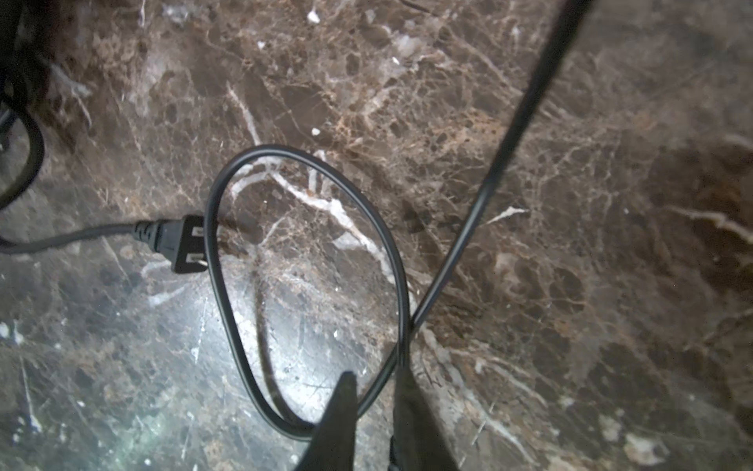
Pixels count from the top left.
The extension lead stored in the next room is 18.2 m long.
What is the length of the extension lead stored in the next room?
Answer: 18.2 m
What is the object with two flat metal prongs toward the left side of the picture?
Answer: A black power plug
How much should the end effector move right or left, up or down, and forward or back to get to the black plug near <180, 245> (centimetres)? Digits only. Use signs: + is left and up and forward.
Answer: 9.4, 2.7, 4.7
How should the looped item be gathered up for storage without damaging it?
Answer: Coil it loosely, avoiding sharp bends
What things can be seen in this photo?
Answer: Black cables, a two-prong plug and dark gripper tips are seen over a brown marbled surface with white veins.
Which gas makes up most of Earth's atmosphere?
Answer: Nitrogen
